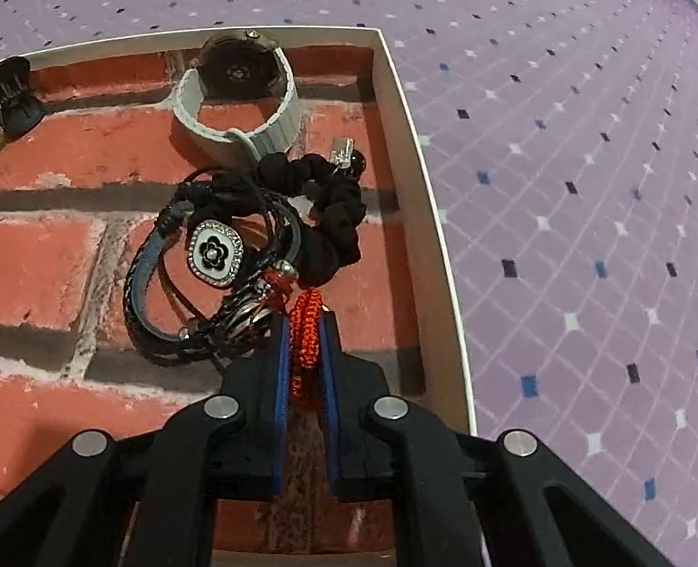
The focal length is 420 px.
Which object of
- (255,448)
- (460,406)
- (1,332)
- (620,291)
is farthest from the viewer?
(620,291)

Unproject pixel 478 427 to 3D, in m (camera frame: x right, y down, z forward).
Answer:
(0.044, 0.049, 0.133)

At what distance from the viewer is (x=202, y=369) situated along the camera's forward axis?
0.133 m

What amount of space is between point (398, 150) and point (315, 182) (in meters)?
0.042

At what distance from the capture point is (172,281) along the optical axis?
5.85 inches

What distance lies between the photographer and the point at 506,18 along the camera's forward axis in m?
0.312

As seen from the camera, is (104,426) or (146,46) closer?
(104,426)

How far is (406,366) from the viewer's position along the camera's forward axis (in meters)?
0.140

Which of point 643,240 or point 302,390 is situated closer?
point 302,390

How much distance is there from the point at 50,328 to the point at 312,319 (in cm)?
10.3

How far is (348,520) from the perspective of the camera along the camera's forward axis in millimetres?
113

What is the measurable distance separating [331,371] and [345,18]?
0.285 m

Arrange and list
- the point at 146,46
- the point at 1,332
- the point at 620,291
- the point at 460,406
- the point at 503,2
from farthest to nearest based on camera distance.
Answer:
1. the point at 503,2
2. the point at 146,46
3. the point at 620,291
4. the point at 1,332
5. the point at 460,406

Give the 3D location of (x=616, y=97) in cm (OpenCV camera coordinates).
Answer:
(21.7, -13.4, 26.0)

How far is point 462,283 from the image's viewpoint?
163mm

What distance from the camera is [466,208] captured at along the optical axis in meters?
0.183

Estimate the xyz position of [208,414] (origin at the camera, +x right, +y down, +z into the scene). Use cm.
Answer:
(-2.5, 2.5, 7.4)

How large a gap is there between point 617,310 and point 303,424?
140 mm

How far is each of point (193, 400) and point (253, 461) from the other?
68mm

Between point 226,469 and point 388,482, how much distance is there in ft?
0.091

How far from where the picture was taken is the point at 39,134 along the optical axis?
18.6 cm

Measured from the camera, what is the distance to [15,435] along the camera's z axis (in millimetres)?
108

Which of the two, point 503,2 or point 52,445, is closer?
point 52,445
